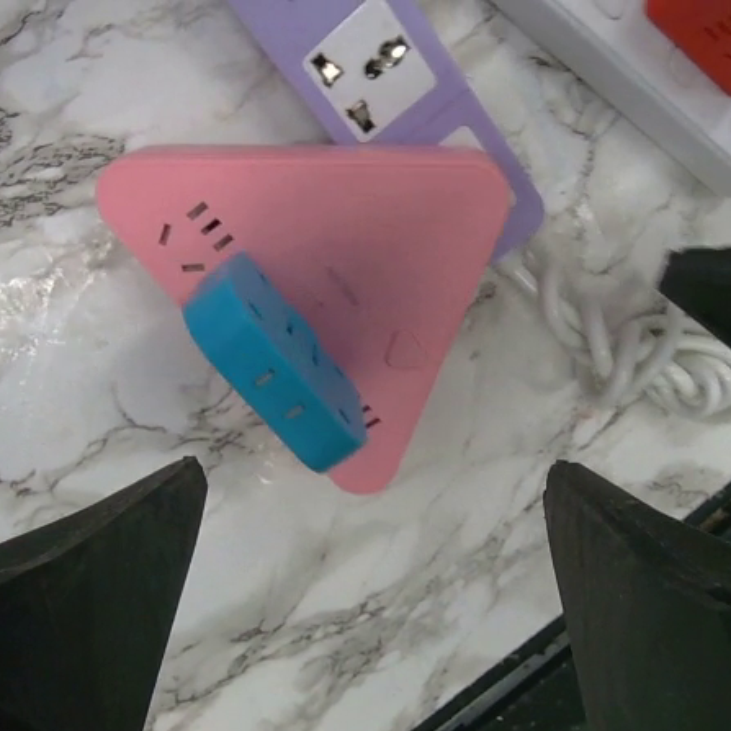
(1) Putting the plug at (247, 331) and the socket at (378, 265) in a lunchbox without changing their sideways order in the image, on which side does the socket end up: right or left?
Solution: right
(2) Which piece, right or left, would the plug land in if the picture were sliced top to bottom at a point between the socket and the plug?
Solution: left
